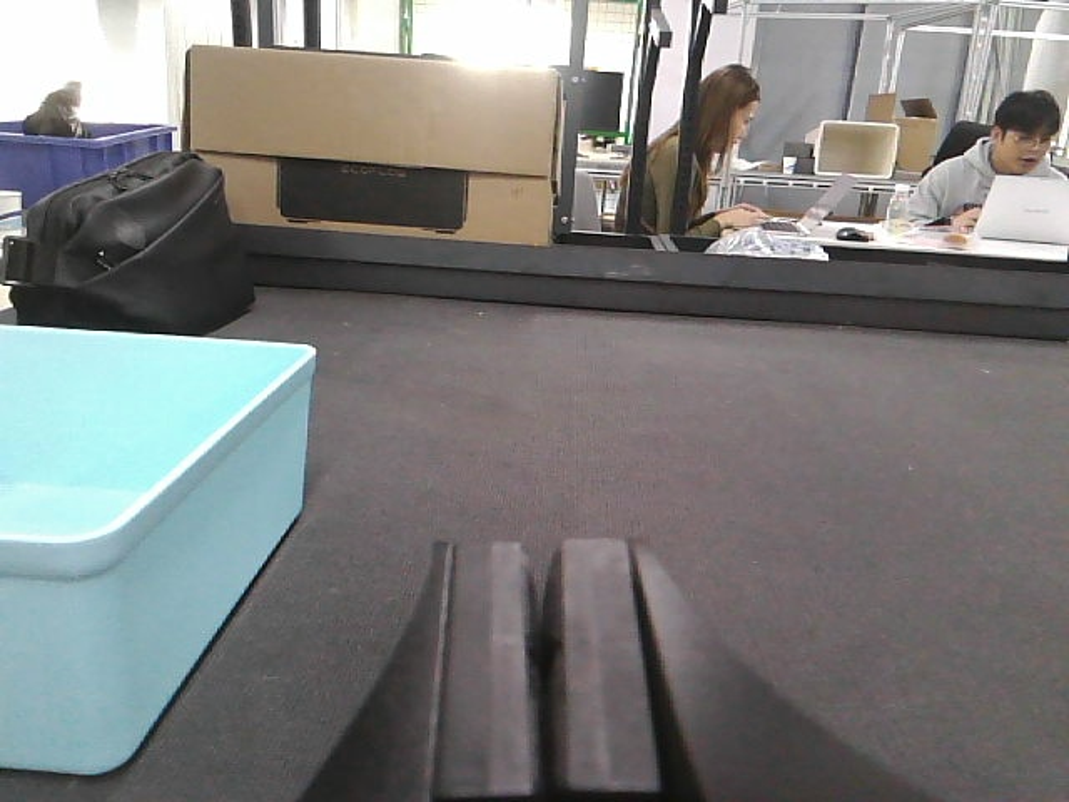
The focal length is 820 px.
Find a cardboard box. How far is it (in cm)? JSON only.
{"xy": [364, 142], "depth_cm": 105.5}
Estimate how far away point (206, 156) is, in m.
1.047
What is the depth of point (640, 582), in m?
0.099
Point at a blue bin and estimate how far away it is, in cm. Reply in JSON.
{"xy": [39, 166], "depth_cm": 155.7}
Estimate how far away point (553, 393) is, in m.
0.736
